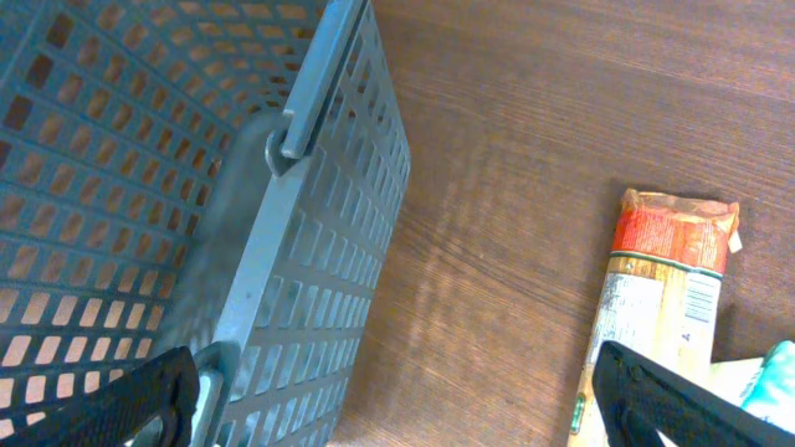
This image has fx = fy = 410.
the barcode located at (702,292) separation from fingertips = 34.1 centimetres
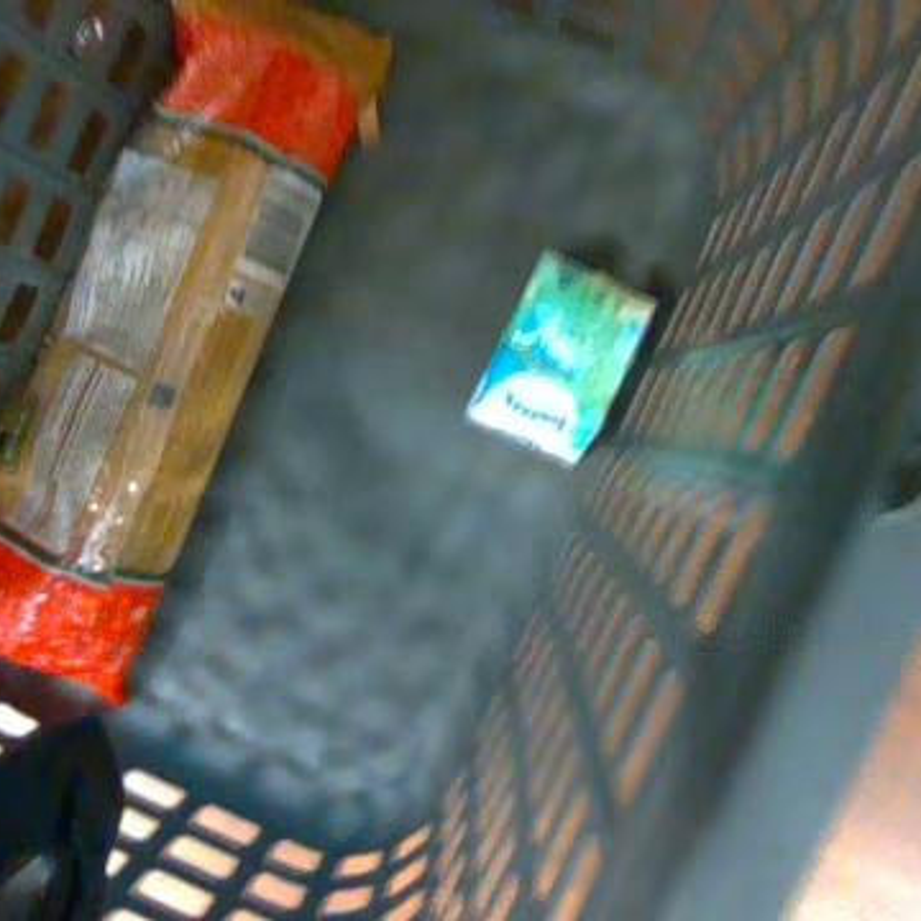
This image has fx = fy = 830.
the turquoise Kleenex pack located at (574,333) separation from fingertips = 24.8 centimetres
